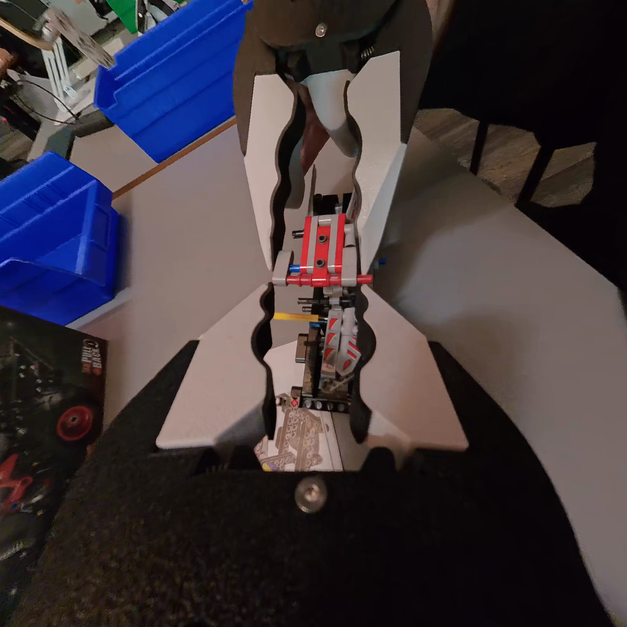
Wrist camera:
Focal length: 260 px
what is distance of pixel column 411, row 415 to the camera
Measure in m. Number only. 0.069
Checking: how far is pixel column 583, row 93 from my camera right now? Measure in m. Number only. 0.213
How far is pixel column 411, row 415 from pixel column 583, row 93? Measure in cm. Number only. 31.6
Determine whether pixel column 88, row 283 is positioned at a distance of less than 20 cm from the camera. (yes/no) No.
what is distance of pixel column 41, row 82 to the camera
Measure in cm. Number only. 260.5
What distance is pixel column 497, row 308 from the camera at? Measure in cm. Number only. 19.3
